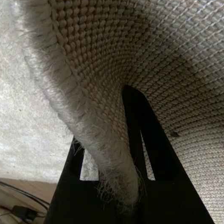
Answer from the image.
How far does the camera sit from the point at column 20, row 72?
30.8 cm

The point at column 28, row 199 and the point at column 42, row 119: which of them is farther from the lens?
The point at column 28, row 199

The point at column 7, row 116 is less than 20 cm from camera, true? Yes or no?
No

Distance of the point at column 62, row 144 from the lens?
44.0 cm

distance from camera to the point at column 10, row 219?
111.1 cm

